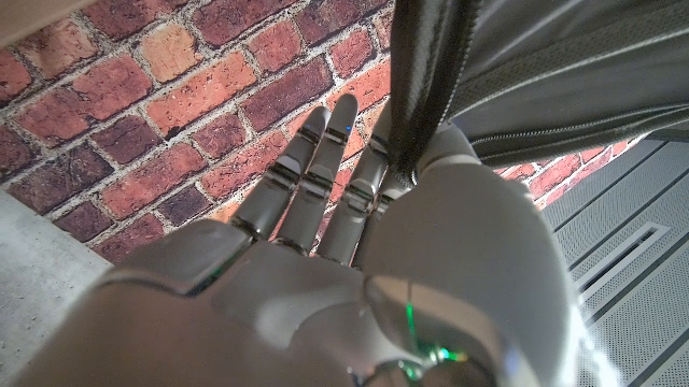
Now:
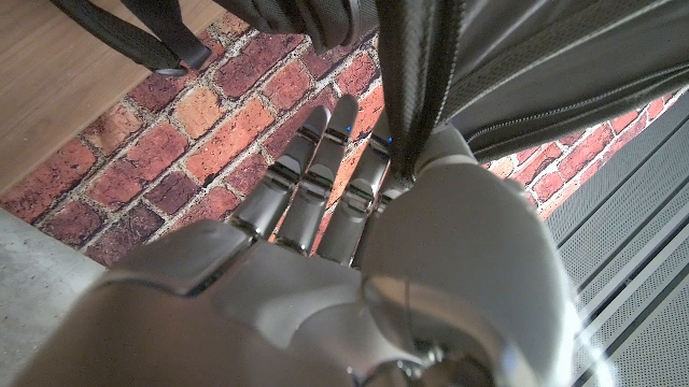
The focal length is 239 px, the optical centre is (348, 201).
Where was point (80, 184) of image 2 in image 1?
[7, 106]
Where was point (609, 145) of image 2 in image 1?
[576, 172]
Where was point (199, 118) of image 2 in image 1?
[169, 60]
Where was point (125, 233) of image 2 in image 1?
[62, 176]
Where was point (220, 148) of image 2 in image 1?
[190, 100]
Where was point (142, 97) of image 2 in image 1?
[100, 18]
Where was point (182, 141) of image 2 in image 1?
[145, 82]
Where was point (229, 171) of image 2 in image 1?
[198, 127]
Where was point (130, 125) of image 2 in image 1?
[81, 48]
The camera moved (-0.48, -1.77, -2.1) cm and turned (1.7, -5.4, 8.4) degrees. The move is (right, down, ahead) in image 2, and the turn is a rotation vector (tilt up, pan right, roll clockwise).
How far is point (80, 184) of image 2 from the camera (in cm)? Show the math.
In image 1: (7, 106)
Lens distortion: small, but non-square pixels can throw off triangulation
Depth by eye ≈ 42.4 cm
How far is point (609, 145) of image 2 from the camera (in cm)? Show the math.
In image 1: (576, 172)
Lens distortion: small
With the camera's turn undone = (576, 172) rotated by (-1.7, 5.4, -8.4) degrees = (615, 139)
Disparity in x = 615 − 609 = 6 px, too small to triangulate
Depth by eye ≈ 69.6 cm
